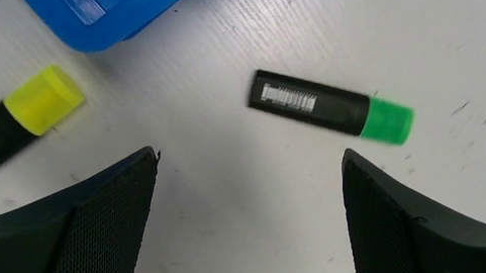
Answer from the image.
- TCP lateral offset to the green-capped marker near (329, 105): 4.6 cm to the right
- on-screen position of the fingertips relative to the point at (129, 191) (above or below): above
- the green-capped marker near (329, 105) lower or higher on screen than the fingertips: higher
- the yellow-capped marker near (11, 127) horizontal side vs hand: left
